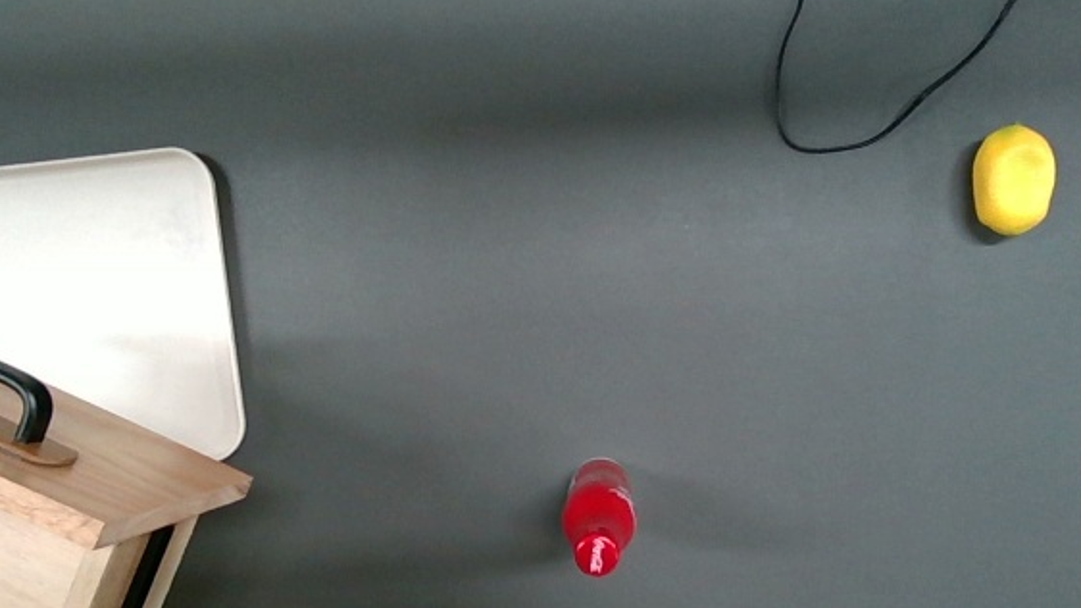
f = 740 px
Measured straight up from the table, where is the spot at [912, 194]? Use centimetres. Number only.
0.0

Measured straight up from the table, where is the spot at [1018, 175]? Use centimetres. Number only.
4.0

